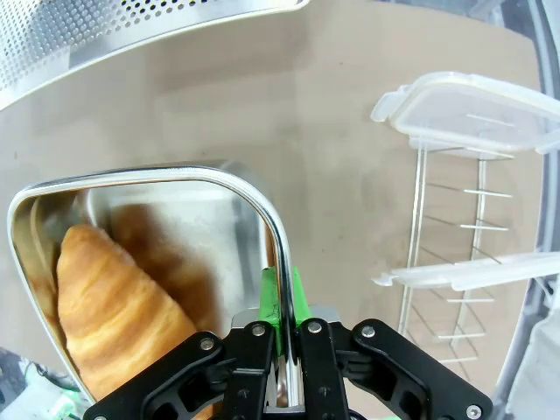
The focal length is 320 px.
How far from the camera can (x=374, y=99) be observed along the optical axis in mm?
350

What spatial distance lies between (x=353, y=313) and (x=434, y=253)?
0.129 m

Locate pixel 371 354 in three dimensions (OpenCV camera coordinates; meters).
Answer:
(0.029, 0.043, 0.091)

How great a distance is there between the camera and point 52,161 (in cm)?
39.3

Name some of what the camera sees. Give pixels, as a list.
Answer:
- golden croissant roll [114,307]

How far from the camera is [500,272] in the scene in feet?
0.702

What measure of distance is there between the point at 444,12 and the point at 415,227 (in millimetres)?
294

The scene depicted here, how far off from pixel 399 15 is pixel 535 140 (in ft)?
0.743

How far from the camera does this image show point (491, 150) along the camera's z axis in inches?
13.13

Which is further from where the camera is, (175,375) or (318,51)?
(318,51)

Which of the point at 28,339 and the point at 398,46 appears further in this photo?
the point at 28,339

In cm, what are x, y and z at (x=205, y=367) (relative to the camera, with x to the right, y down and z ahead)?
(-2.3, 4.6, 8.8)

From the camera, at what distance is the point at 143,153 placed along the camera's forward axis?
381 mm

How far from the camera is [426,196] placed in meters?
0.362

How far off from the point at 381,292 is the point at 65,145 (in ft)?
1.607

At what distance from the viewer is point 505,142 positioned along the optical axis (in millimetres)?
306

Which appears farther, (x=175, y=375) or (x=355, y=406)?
(x=355, y=406)

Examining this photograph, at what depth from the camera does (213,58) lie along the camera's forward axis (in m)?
0.356
